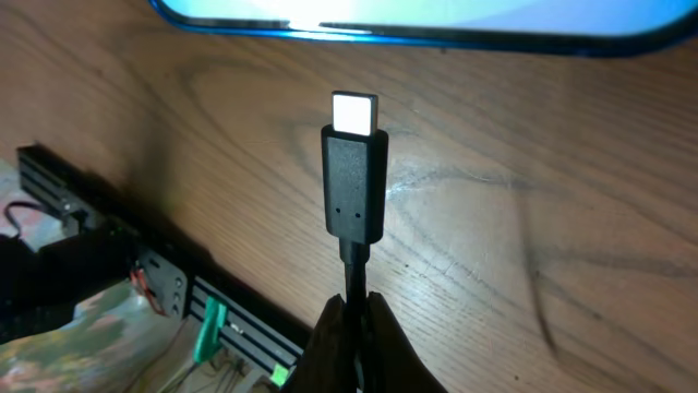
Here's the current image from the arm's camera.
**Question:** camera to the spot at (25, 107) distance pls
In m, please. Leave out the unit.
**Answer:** 0.424

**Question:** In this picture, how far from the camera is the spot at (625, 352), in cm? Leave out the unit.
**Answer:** 20.4

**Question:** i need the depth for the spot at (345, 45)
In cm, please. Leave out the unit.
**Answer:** 23.1

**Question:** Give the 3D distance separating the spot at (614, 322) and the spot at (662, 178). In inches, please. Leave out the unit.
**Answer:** 3.4

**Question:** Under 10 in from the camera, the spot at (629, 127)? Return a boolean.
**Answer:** True

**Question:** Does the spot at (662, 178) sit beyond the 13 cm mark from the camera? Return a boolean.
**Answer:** True

